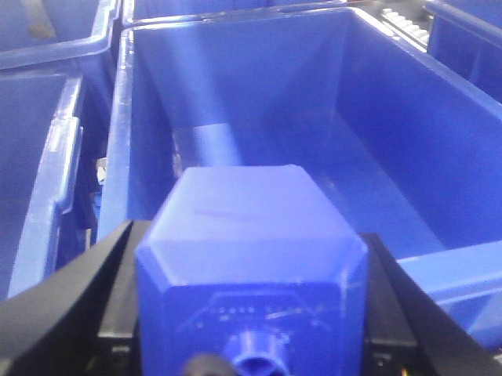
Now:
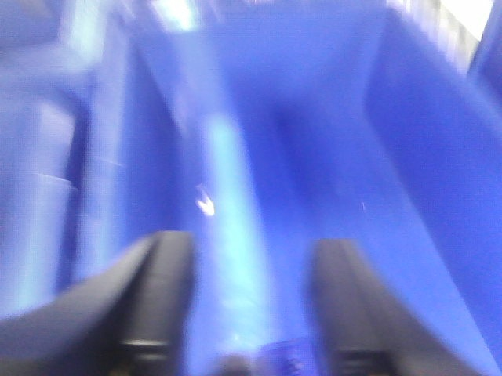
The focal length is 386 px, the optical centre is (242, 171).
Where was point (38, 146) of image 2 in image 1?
[44, 118]
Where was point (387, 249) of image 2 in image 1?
[365, 206]
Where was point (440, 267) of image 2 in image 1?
[412, 216]
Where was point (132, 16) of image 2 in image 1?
[130, 19]
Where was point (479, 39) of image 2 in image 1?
[427, 40]
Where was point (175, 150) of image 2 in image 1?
[166, 141]
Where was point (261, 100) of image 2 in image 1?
[244, 97]
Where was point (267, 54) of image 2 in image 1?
[247, 53]
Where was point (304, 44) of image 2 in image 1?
[279, 44]
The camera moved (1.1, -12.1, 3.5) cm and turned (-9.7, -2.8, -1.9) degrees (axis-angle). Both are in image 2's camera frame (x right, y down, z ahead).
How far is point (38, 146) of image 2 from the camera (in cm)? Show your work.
Match in image 1: (44, 118)
Lens distortion: small
With the camera's turn undone = (44, 118) rotated by (9.7, 2.8, 1.9) degrees = (63, 45)
Parallax in y = 45 - 146 = -101 px
Pixels from centre = 45 - 171 = -126 px
Depth = (focal length * move down - pixels from centre * move ahead) / parallax = (386 * (-12.1) - (-126) * 3.5) / (-101) = (-4670.6 - (-441)) / (-101) = -4229.6 / (-101) = 41.9 cm
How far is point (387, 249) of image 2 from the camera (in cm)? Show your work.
Match in image 1: (365, 206)
Lens distortion: small
With the camera's turn undone = (365, 206) rotated by (9.7, 2.8, 1.9) degrees = (386, 145)
Parallax in y = 145 - 249 = -104 px
Pixels from centre = 145 - 171 = -26 px
Depth = (focal length * move down - pixels from centre * move ahead) / parallax = (386 * (-12.1) - (-26) * 3.5) / (-104) = (-4670.6 - (-91)) / (-104) = -4579.6 / (-104) = 44.0 cm
